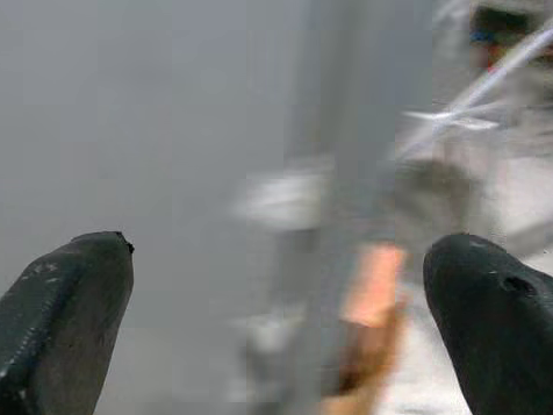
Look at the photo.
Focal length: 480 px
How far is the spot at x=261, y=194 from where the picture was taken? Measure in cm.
Depth: 26.4 cm.
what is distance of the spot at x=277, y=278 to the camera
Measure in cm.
Around 30.4 cm.
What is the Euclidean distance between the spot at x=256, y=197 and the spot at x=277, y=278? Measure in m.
It's about 0.066 m.
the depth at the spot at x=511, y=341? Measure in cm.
Its depth is about 7.3 cm.
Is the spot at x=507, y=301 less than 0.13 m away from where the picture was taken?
yep
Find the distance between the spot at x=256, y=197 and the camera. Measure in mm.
Somewhere near 266 mm.
